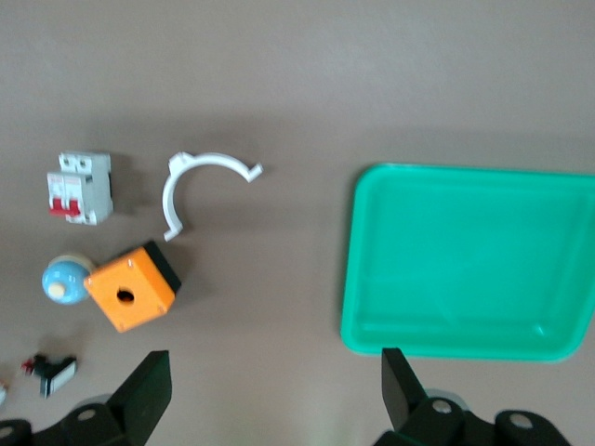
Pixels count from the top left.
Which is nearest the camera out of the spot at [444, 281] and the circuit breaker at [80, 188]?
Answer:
the circuit breaker at [80, 188]
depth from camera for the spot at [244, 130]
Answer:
approx. 42 centimetres
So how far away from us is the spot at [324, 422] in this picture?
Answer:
approx. 58 centimetres
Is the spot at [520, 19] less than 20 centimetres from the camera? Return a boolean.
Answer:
false
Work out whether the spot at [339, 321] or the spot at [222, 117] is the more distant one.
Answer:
the spot at [339, 321]
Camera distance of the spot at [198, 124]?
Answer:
approx. 42 centimetres
